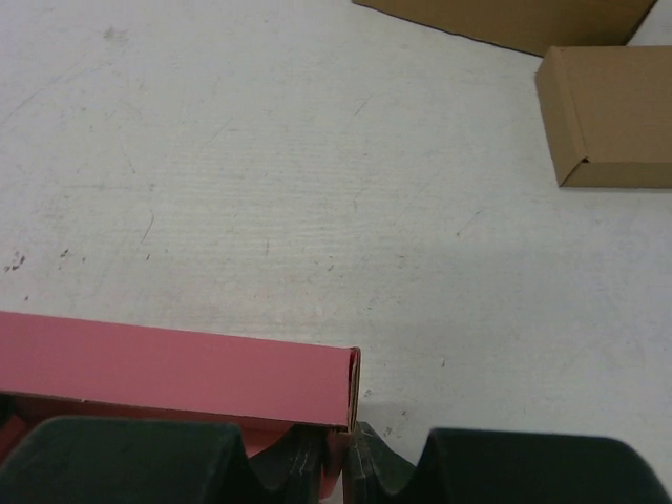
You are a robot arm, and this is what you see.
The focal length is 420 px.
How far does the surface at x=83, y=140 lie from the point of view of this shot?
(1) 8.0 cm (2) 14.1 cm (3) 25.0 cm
3
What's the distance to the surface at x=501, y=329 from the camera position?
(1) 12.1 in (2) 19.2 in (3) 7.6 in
3
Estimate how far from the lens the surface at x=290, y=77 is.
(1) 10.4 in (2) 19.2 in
1
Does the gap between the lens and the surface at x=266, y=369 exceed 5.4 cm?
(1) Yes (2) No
1
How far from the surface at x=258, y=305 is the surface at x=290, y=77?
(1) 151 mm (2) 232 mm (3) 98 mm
1
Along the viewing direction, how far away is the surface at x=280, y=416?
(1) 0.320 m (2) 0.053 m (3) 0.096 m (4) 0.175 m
3
